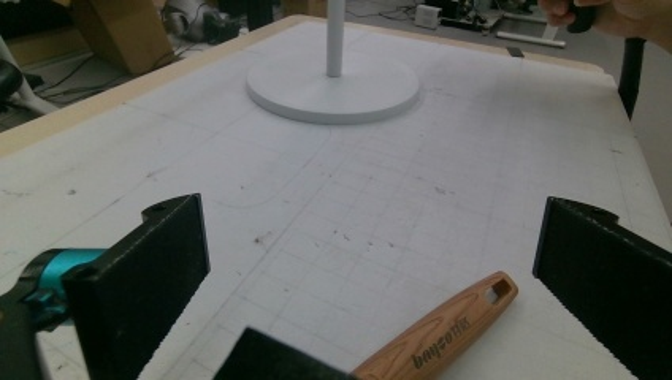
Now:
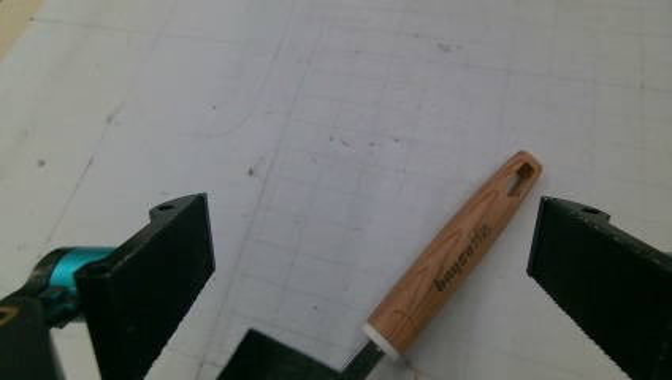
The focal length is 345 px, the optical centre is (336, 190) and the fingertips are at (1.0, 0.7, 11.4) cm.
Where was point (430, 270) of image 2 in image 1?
[409, 345]
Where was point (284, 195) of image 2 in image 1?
[281, 265]
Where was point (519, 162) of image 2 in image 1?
[497, 277]
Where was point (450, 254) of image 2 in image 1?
[431, 334]
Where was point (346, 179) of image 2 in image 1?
[341, 265]
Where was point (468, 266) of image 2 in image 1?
[446, 353]
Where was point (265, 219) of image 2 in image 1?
[257, 281]
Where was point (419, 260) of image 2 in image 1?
[399, 336]
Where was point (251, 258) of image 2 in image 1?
[231, 312]
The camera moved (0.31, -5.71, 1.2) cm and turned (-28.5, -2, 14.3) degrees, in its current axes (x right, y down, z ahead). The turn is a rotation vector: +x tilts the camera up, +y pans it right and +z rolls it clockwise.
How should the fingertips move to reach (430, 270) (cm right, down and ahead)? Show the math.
Same point in image 1: (409, 345)
Lens distortion: small
Corrected for the turn = (409, 345) rotated by (28.5, 2, -14.3) degrees = (429, 144)
Shift in y = 144 − 270 = -126 px
Pixels from centre = 144 − 190 = -46 px
Depth = (focal length × move down − pixels from centre × move ahead) ÷ shift = (345 × (-5.71) − (-46) × 1.2) ÷ (-126) = (-1969.95 − (-55.2)) ÷ (-126) = -1914.75 ÷ (-126) = 15.2 cm
Right of the camera = (x − centre x) × depth ÷ focal length = (430 − 336) × 15.2 ÷ 345 = 4.1 cm
Down from the camera = (y − centre y) × depth ÷ focal length = (270 − 190) × 15.2 ÷ 345 = 3.5 cm
From the fingertips = (right, down, depth) − fingertips = (4.1, 3.5, 15.2) − (1.0, 0.7, 11.4) = (3.1, 2.8, 3.8) cm
Between the fingers? no
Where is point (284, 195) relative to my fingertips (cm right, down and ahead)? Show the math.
Same point in image 1: (281, 265)
Lens distortion: small
Corrected for the turn = (281, 265) rotated by (28.5, 2, -14.3) degrees = (291, 102)
Shift in y = 102 − 195 = -93 px
Pixels from centre = 102 − 190 = -88 px
Depth = (focal length × move down − pixels from centre × move ahead) ÷ shift = (345 × (-5.71) − (-88) × 1.2) ÷ (-93) = (-1969.95 − (-105.6)) ÷ (-93) = -1864.35 ÷ (-93) = 20.0 cm
Right of the camera = (x − centre x) × depth ÷ focal length = (284 − 336) × 20.0 ÷ 345 = -3.0 cm
Down from the camera = (y − centre y) × depth ÷ focal length = (195 − 190) × 20.0 ÷ 345 = 0.3 cm
From the fingertips = (right, down, depth) − fingertips = (-3.0, 0.3, 20.0) − (1.0, 0.7, 11.4) = (-4.0, -0.4, 8.6) cm
Between the fingers? no
